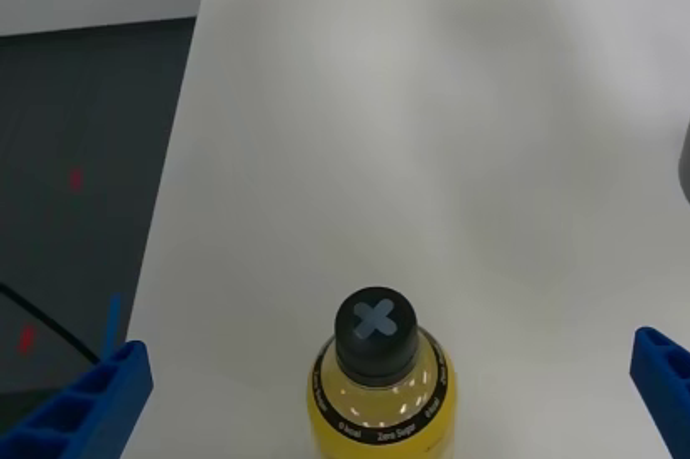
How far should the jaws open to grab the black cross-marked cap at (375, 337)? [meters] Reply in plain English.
The black cross-marked cap at (375, 337) is roughly 0.030 m across.
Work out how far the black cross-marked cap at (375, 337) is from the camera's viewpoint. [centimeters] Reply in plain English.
Measured from the camera, the black cross-marked cap at (375, 337) is 22.9 cm away.
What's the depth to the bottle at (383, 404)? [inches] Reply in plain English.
The bottle at (383, 404) is at a depth of 9.7 in.
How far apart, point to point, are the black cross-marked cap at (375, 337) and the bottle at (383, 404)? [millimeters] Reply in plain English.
distance from the black cross-marked cap at (375, 337) to the bottle at (383, 404) is roughly 35 mm
